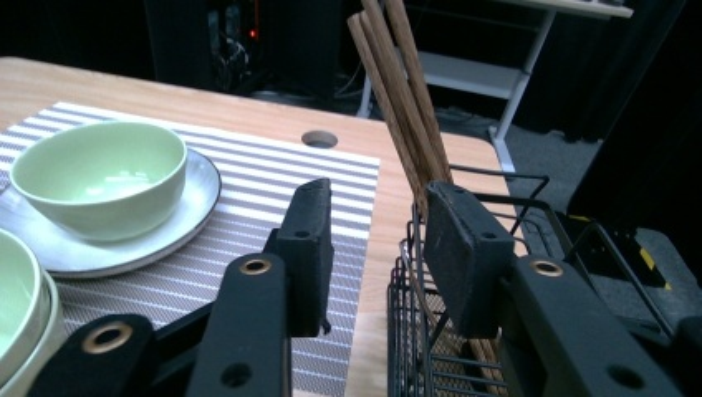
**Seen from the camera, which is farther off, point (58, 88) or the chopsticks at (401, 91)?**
point (58, 88)

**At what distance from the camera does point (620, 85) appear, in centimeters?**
186.4 centimeters

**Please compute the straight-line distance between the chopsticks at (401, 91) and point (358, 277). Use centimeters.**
18.4 centimeters

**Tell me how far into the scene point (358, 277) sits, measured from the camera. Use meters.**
0.317 meters

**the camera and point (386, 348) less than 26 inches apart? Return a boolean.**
true

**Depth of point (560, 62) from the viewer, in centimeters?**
185.4 centimeters

